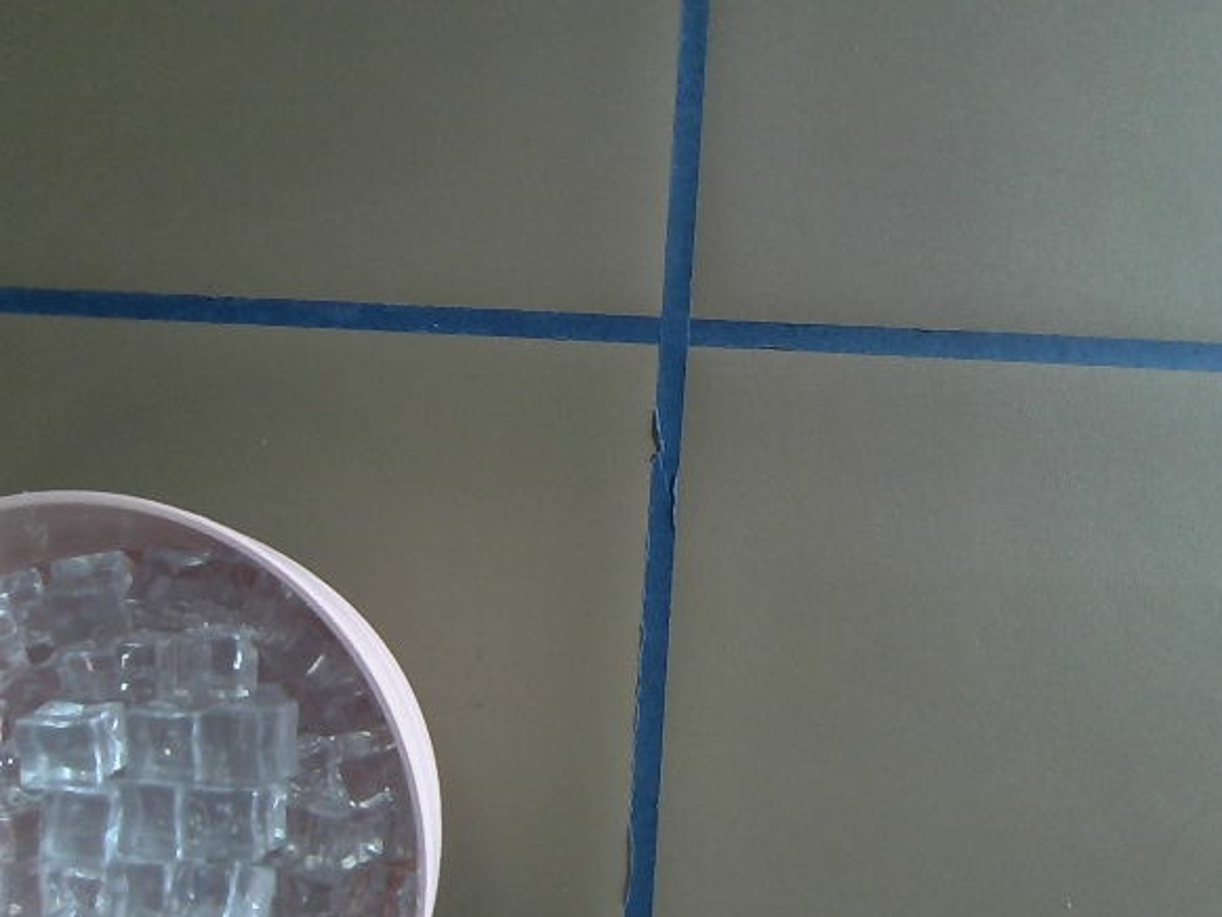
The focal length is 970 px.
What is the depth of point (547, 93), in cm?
35.8
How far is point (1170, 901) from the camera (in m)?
0.344
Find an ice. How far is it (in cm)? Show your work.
Pixel: (72, 745)
Opposite edges: (17, 744), (123, 744)
Span in pixels = 123 - 17 = 106 px
Real span ≈ 3.2 cm
Depth = focal length * real span / span in pixels = 970 * 3.2 / 106 = 29.3 cm
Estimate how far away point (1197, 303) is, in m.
0.346
